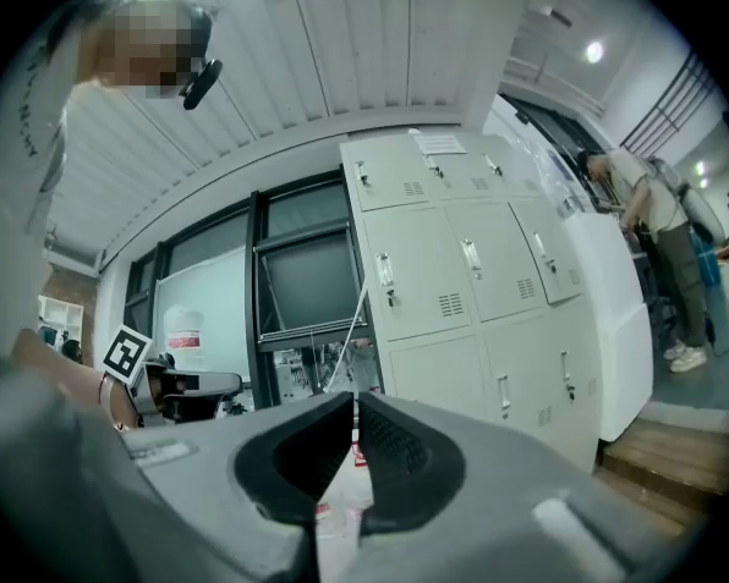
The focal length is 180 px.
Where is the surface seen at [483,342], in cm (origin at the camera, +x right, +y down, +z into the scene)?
(36.1, 15.1, 49.5)

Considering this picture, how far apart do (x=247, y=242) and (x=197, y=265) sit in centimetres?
80.3

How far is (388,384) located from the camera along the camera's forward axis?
488 mm

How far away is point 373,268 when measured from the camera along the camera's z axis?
578mm

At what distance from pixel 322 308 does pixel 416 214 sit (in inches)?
41.13

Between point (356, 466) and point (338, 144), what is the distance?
7.238 feet

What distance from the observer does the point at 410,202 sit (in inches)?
24.91

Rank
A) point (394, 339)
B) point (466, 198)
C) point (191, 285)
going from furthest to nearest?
1. point (191, 285)
2. point (466, 198)
3. point (394, 339)

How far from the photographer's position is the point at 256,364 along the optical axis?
3.919 ft

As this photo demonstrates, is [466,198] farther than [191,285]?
No

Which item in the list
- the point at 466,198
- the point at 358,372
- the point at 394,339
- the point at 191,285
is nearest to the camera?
the point at 394,339

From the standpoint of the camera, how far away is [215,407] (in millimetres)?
188

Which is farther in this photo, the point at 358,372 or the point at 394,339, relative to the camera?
the point at 358,372

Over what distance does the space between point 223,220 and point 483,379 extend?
262.8 cm

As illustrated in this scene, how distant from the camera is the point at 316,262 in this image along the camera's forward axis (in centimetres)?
152.2

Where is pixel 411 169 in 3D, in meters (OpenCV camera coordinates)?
(0.196, -0.500, 0.675)

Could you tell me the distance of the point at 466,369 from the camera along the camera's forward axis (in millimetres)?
480

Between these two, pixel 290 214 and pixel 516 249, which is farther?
pixel 290 214

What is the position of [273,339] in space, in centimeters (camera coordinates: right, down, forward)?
(-68.2, 35.6, 126.2)

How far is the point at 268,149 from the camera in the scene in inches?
54.17

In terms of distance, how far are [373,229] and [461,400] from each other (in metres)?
0.607

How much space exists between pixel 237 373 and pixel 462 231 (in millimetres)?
1814

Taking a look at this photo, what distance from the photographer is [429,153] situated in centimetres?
69.5
